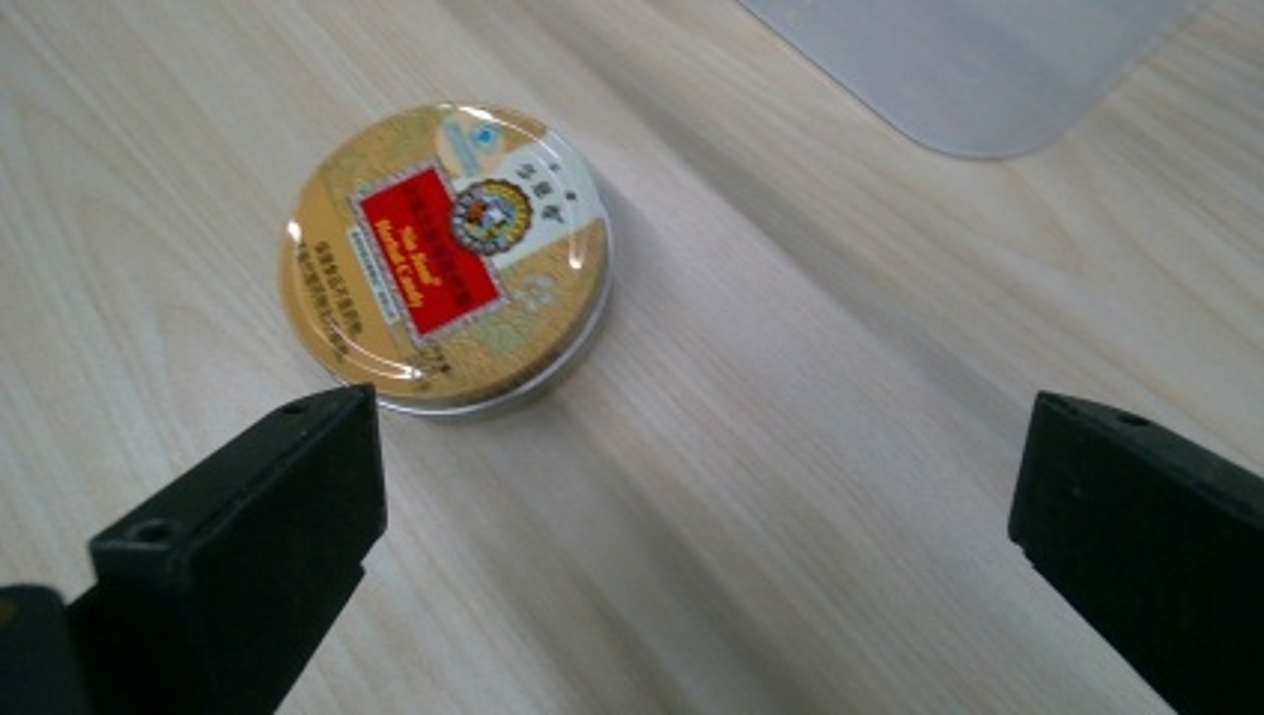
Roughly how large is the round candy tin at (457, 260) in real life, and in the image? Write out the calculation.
Real size ≈ 6.9 cm
Opposite edges: (281, 260), (609, 260)
Size in pixels = 609 - 281 = 328 px
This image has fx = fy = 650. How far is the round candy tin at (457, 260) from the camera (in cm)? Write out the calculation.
Depth = focal length · real size / size in pixels = 650 · 6.9 / 328 = 13.7 cm
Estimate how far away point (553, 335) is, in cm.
12.8
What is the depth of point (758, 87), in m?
0.172
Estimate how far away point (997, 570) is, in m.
0.133
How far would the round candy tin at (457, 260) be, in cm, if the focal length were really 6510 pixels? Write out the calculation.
Depth = focal length · real size / size in pixels = 6510 · 6.9 / 328 = 136.9 cm
